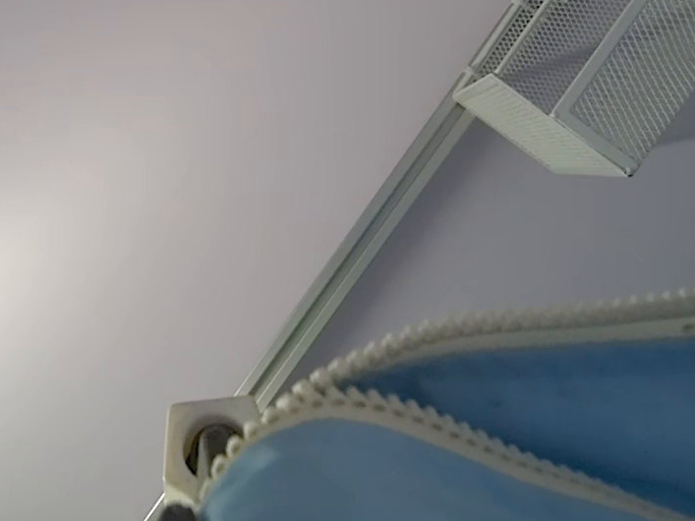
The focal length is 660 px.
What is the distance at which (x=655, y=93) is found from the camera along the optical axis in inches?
17.31

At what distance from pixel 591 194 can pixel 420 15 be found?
0.202 meters

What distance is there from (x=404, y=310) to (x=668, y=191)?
9.13 inches

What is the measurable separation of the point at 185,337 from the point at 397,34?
0.328 m

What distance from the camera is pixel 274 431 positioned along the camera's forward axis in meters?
0.113

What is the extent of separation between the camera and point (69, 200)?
0.622 m

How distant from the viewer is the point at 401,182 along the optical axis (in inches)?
23.30

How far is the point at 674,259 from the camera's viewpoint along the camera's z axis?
2.038 feet

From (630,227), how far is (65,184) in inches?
20.10

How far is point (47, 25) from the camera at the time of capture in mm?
605

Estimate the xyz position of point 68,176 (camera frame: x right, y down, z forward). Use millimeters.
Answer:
(-280, -78, 619)

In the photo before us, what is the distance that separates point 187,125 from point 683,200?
42.5 centimetres

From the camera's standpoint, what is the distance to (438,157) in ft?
1.930

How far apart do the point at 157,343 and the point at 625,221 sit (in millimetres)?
422

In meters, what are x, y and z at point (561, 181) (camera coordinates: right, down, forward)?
(0.174, -0.068, 0.614)

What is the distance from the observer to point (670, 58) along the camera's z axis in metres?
0.437

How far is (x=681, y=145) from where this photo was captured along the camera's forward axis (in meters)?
0.609

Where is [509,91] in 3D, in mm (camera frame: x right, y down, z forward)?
(99, -104, 447)
